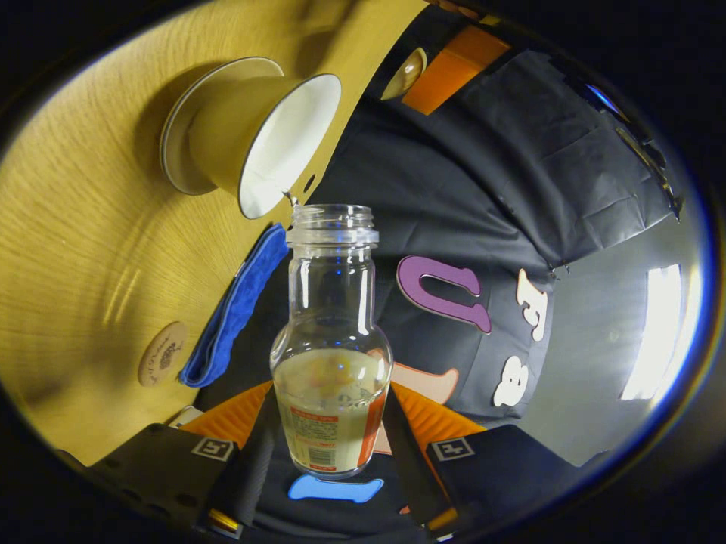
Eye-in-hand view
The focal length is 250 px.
Query: Is the spot at pixel 167,257 at less than 0.1 m from the camera? Return a boolean.
Result: False
Query: Give the depth of the spot at pixel 451,205 relative to the camera. No need to be exact.
Result: Roughly 0.85 m
Query: Is it the spot at pixel 144,350 or the spot at pixel 442,140 that's farther from the camera?
Result: The spot at pixel 442,140
Query: Of the spot at pixel 233,393 and the spot at pixel 451,275, which one is farther from the camera?
Result: The spot at pixel 451,275
Query: How far off is the spot at pixel 475,355 from whoever took this picture? No need to be exact.
Result: Roughly 0.74 m
Query: Can you measure the spot at pixel 167,257 to the spot at pixel 475,355? No need to be exact.
Result: Roughly 0.88 m
Query: Between the spot at pixel 451,205 and the spot at pixel 233,393, what's the distance? No need to be exact.
Result: Roughly 0.97 m
Query: Estimate how far the spot at pixel 144,350 lies from the spot at pixel 442,140 in the physical scene. No need to be exact.
Result: Roughly 0.96 m
